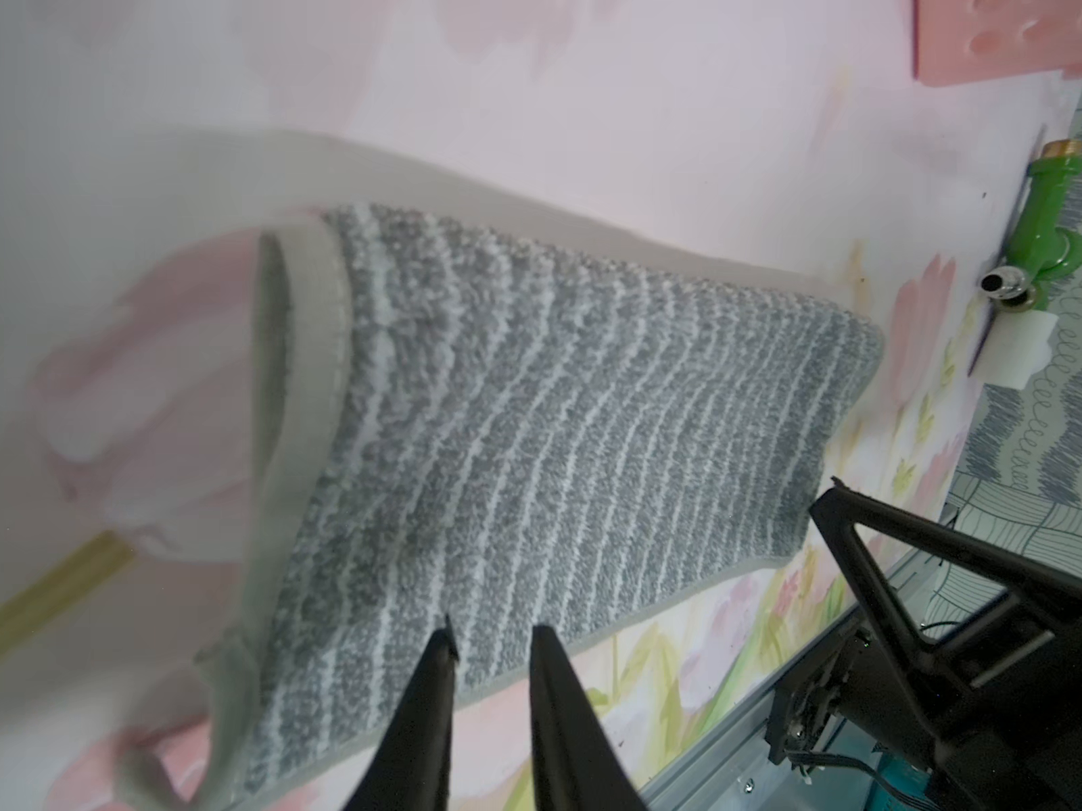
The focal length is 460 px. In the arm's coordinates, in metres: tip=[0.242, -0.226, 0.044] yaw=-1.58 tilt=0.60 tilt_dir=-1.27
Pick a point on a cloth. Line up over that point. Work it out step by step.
Cloth: pixel (554, 421)
Spot straight below the gripper: (437, 577)
Error right in the image ≈ 0.032 m
Error up in the image ≈ 0.036 m
Image right, in the arm's axes = (cos(yaw), sin(yaw)) = (cos(-1.58), sin(-1.58)) = (-0.009, -1.000)
Image up, in the arm's axes = (-sin(yaw), cos(yaw)) = (1.000, -0.009)
Move = error right × image right + error up × image up = 0.032 × (-0.009, -1.000) + 0.036 × (1.000, -0.009) = (0.036, -0.032) m
New position = tip + move = (0.242, -0.226) + (0.036, -0.032) = (0.278, -0.258) m
Length of the move = √(0.036² + (-0.032)²) = 0.048 m
Lined up already (within 0.02 m)? 0.048 ≥ 0.02, so no
